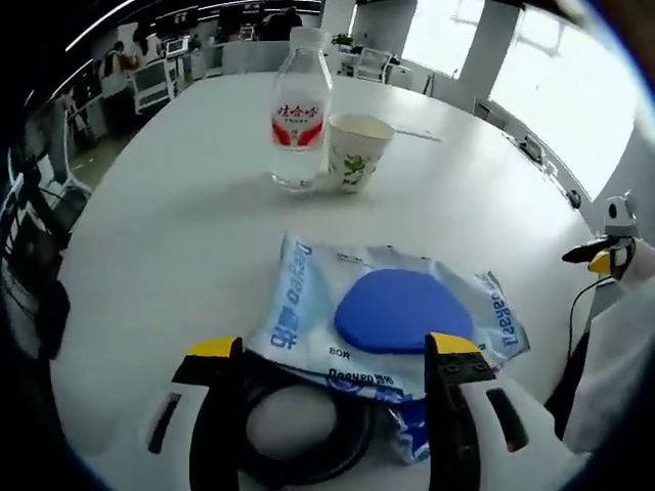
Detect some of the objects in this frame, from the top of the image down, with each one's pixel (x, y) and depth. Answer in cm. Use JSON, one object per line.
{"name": "white office chair", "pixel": [372, 64], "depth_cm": 226.9}
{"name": "clear plastic water bottle", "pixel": [300, 109], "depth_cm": 15.4}
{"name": "white paper cup", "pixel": [356, 142], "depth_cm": 19.2}
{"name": "blue wet wipes pack", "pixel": [299, 335], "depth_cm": 12.3}

